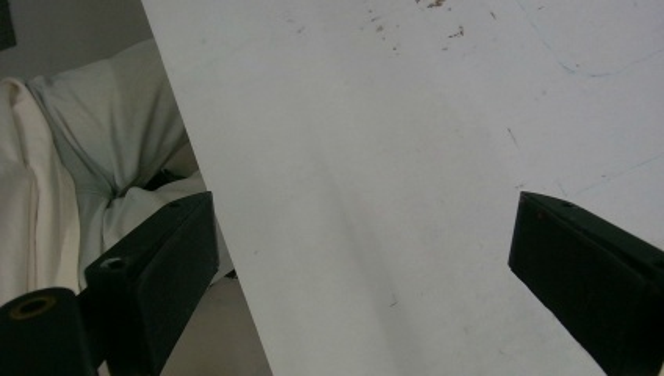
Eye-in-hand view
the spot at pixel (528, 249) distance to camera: 3.6 in
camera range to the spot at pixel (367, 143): 10.7 in
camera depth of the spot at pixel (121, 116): 17.2 in
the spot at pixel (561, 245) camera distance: 3.1 in
